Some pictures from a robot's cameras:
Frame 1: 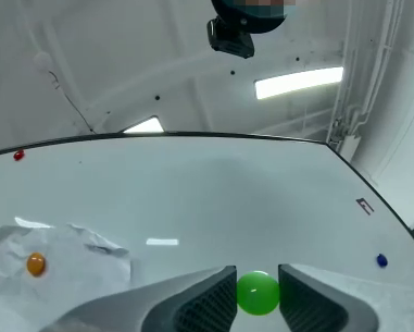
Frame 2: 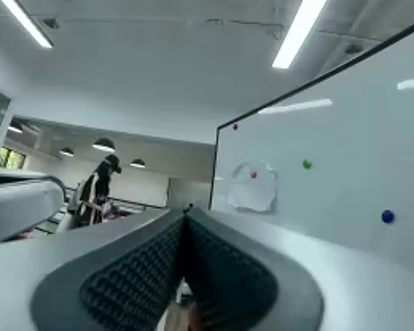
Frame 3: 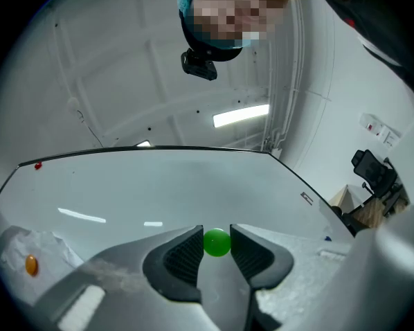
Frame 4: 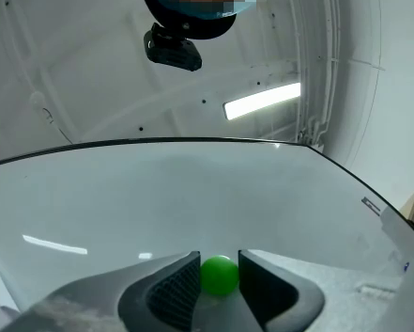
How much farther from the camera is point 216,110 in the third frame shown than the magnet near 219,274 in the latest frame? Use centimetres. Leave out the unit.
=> 211.4
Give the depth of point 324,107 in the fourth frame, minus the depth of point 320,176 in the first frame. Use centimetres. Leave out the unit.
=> 154.5
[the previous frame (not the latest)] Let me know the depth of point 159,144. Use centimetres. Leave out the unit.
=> 218.2
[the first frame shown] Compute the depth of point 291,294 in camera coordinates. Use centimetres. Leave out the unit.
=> 7.2
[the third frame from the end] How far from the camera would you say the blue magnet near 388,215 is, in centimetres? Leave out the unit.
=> 53.8
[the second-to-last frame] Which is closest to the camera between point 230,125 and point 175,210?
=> point 175,210
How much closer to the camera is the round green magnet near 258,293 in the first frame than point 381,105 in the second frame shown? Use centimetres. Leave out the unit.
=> 48.4
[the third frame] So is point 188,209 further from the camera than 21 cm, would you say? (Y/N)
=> N
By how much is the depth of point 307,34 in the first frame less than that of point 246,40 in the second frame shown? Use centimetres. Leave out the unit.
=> 138.7
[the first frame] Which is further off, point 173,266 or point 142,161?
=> point 142,161
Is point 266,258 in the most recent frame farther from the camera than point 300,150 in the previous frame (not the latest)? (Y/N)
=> N
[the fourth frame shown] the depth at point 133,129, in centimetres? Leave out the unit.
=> 202.2
